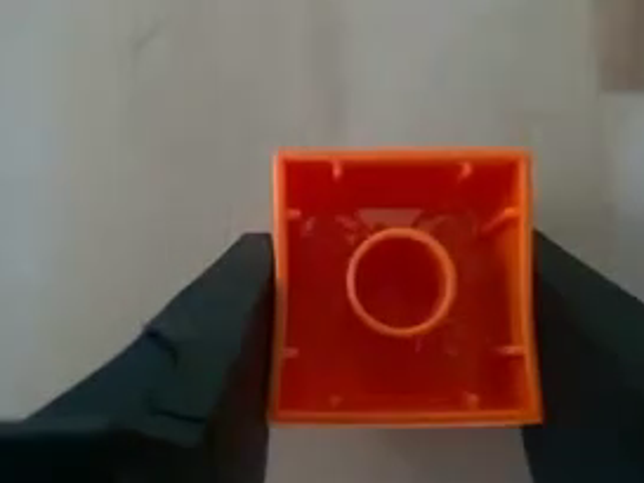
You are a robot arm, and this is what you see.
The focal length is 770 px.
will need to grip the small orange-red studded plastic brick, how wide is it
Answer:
The estimated width of the small orange-red studded plastic brick is 0.028 m.
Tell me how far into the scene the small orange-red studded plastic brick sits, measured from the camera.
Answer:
Measured from the camera, the small orange-red studded plastic brick is 0.087 m away.
